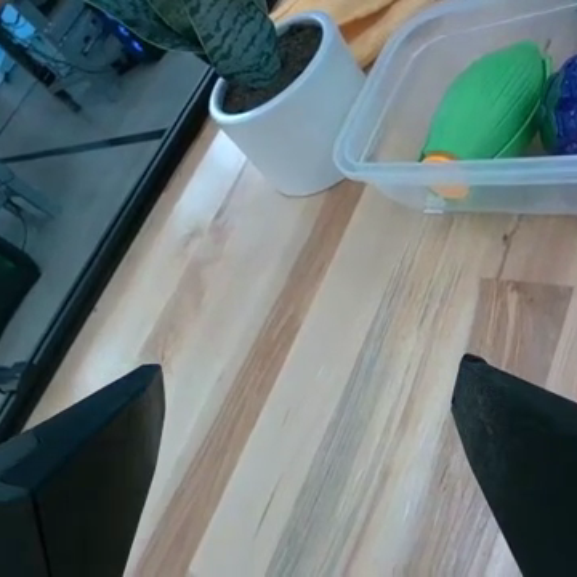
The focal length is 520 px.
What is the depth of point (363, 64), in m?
0.389
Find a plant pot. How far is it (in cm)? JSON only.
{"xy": [286, 130], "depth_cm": 31.0}
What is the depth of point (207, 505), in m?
0.279
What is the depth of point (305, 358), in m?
0.289
